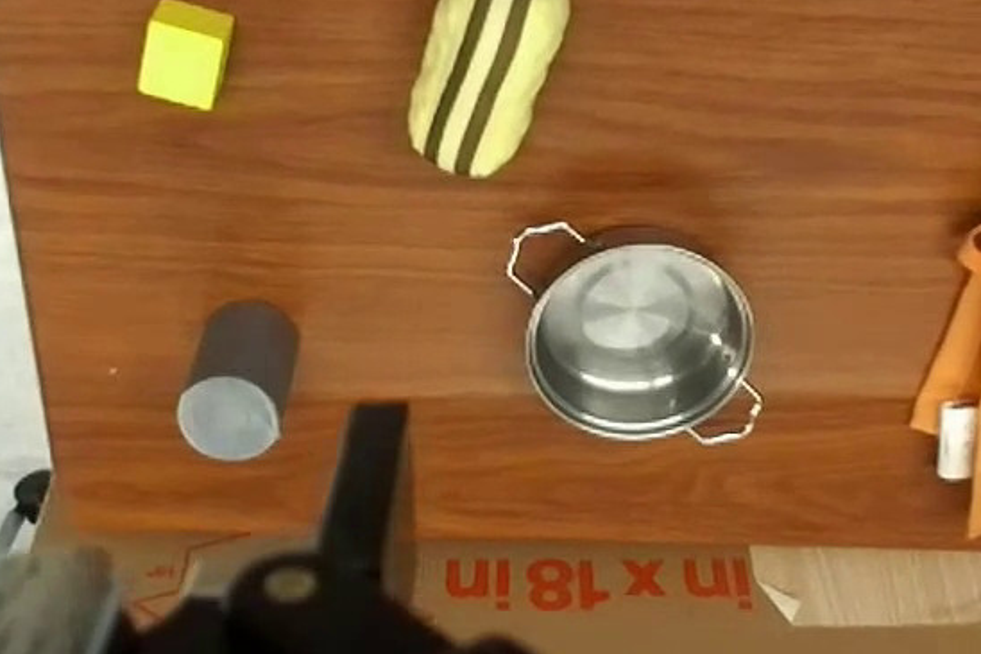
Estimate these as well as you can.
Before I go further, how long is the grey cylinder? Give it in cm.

7.3 centimetres

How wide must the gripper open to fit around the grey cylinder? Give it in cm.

4.3 centimetres

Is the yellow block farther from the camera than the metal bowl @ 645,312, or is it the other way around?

the metal bowl

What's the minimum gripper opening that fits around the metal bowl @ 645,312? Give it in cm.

10.0 centimetres

